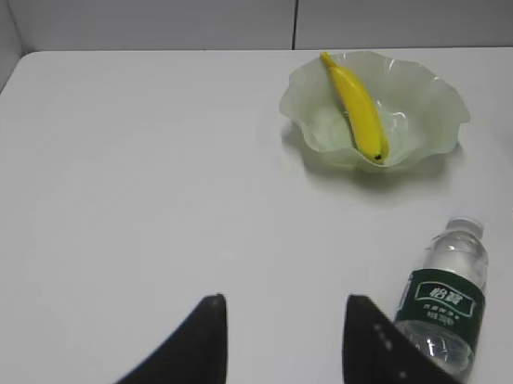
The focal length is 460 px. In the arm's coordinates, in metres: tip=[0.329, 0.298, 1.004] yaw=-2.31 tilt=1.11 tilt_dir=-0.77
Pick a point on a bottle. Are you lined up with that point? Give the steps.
Bottle: at (442, 303)
Spot straight below the gripper: below the picture
Offset right in the picture: about 0.135 m
Offset up in the picture: about 0.124 m
Picture right, in the arm's axes = (cos(yaw), sin(yaw)) = (cos(-2.31), sin(-2.31)) = (-0.674, -0.739)
Picture up, in the arm's axes = (-sin(yaw), cos(yaw)) = (0.739, -0.674)
Move = offset right * picture right + offset up * picture up = 0.135 * (-0.674, -0.739) + 0.124 * (0.739, -0.674) = (0.001, -0.183) m
Goal = tip + move = (0.329, 0.298) + (0.001, -0.183) = (0.330, 0.115) m
Length of the move = sqrt(0.001^2 + (-0.183)^2) = 0.183 m
Lined up (within 0.02 m)? 0.183 >= 0.02, so no
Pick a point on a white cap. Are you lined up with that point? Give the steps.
White cap: at (458, 223)
Spot straight below the gripper: below the picture
Offset right in the picture: about 0.179 m
Offset up in the picture: about 0.220 m
Picture right, in the arm's axes = (cos(yaw), sin(yaw)) = (cos(-2.31), sin(-2.31)) = (-0.674, -0.739)
Picture up, in the arm's axes = (-sin(yaw), cos(yaw)) = (0.739, -0.674)
Move = offset right * picture right + offset up * picture up = 0.179 * (-0.674, -0.739) + 0.220 * (0.739, -0.674) = (0.042, -0.281) m
Goal = tip + move = (0.329, 0.298) + (0.042, -0.281) = (0.371, 0.017) m
Length of the move = sqrt(0.042^2 + (-0.281)^2) = 0.284 m
Lined up (within 0.02 m)? 0.284 >= 0.02, so no
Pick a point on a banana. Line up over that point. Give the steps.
Banana: at (368, 132)
Spot straight below the gripper: below the picture
Offset right in the picture: about 0.110 m
Offset up in the picture: about 0.338 m
Picture right, in the arm's axes = (cos(yaw), sin(yaw)) = (cos(-2.31), sin(-2.31)) = (-0.674, -0.739)
Picture up, in the arm's axes = (-sin(yaw), cos(yaw)) = (0.739, -0.674)
Move = offset right * picture right + offset up * picture up = 0.110 * (-0.674, -0.739) + 0.338 * (0.739, -0.674) = (0.176, -0.309) m
Goal = tip + move = (0.329, 0.298) + (0.176, -0.309) = (0.505, -0.011) m
Length of the move = sqrt(0.176^2 + (-0.309)^2) = 0.356 m
Lined up already (within 0.02 m)? 0.356 >= 0.02, so no
